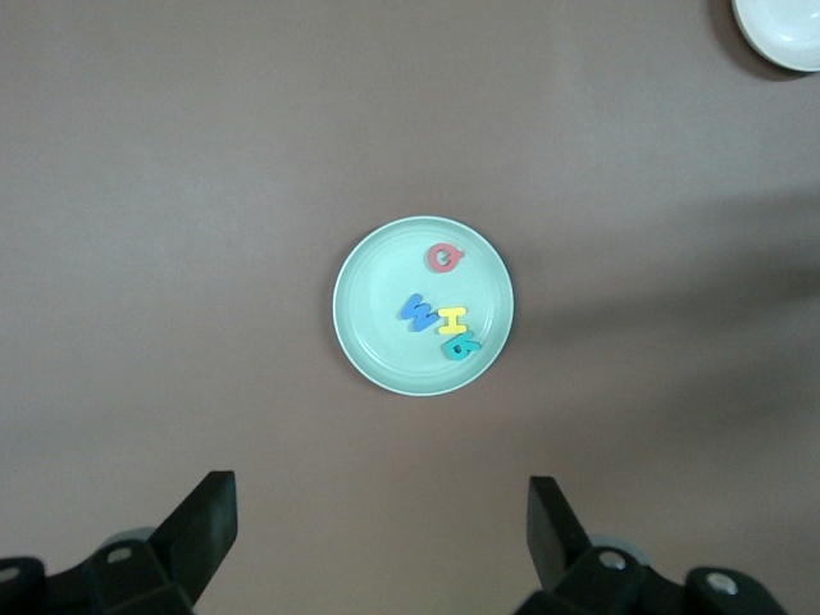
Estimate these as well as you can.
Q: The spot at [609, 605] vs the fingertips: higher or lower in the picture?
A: lower
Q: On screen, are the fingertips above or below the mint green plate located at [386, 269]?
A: below
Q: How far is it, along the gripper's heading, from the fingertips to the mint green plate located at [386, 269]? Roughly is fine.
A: 40 centimetres
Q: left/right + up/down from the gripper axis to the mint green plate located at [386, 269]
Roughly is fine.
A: left: 2 centimetres, then up: 8 centimetres
